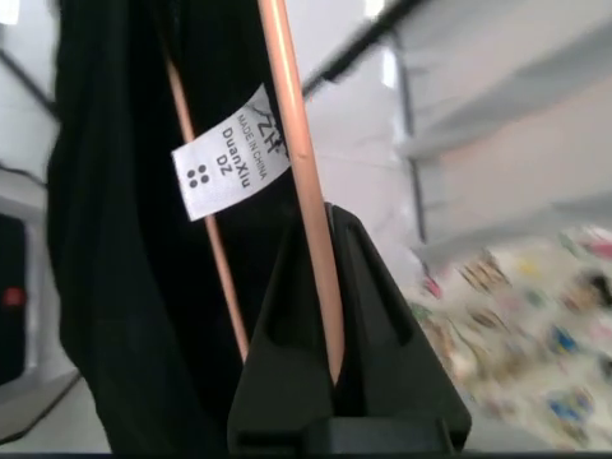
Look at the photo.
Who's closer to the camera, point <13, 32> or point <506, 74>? Point <13, 32>.
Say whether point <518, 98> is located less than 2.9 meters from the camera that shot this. Yes.
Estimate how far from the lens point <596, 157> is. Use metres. Approximately 1.12 meters.
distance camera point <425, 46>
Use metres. Approximately 1.60 meters.
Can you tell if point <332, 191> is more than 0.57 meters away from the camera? Yes.
